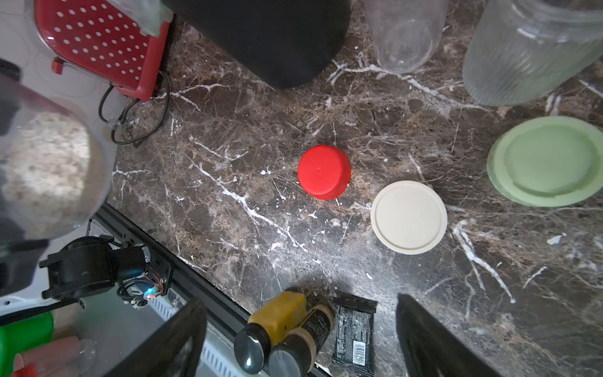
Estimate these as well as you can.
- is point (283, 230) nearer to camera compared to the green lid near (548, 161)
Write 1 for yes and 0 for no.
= 0
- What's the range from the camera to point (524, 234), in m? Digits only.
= 0.212
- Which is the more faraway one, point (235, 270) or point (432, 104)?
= point (235, 270)
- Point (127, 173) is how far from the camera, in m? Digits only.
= 0.551
